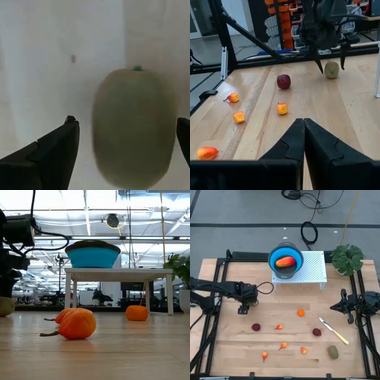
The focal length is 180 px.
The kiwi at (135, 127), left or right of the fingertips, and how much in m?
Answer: Seen from the wrist camera, the kiwi at (135, 127) is offset from the fingertips by 0.003 m to the right.
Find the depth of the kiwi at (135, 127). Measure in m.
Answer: Looking through the camera, the kiwi at (135, 127) is about 0.096 m away.
